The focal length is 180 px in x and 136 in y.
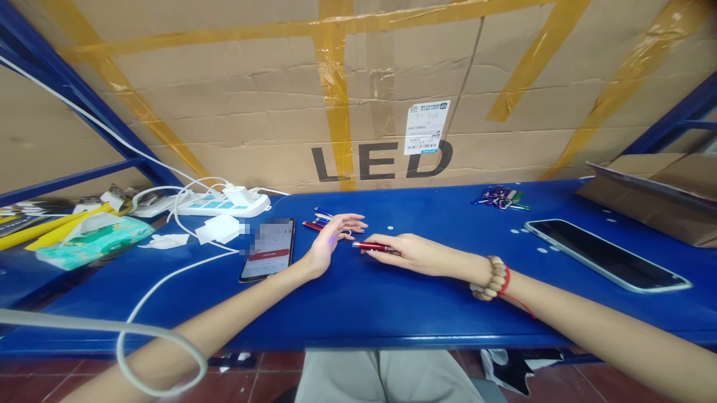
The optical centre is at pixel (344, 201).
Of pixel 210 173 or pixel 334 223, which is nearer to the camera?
pixel 334 223

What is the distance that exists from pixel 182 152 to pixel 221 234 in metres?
0.276

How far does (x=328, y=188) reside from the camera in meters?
0.503

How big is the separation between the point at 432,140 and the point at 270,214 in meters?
0.433

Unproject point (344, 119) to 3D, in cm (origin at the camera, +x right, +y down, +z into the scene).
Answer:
(0.1, -22.3, 36.2)

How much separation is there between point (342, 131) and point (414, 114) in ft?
0.486

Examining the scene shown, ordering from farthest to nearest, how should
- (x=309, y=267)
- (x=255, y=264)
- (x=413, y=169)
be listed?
(x=413, y=169) → (x=255, y=264) → (x=309, y=267)

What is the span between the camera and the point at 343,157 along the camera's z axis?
42.8 cm

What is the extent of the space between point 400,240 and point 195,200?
1.634 ft

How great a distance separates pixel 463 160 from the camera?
0.428 metres

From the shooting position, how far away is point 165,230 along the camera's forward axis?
42.5 centimetres

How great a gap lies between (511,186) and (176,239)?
2.500ft

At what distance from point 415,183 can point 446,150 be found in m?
0.125

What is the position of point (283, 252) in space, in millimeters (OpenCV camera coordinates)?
(-104, 113, 300)

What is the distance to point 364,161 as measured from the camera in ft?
1.436

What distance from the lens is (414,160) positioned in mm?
432

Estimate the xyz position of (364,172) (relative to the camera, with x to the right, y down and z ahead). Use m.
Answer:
(0.053, -0.102, 0.458)

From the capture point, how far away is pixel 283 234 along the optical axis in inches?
13.39

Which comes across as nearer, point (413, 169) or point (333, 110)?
point (333, 110)

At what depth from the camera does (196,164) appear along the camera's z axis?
0.437m

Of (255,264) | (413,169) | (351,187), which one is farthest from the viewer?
(351,187)

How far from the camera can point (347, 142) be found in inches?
15.84

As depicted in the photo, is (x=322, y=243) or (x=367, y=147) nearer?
(x=322, y=243)
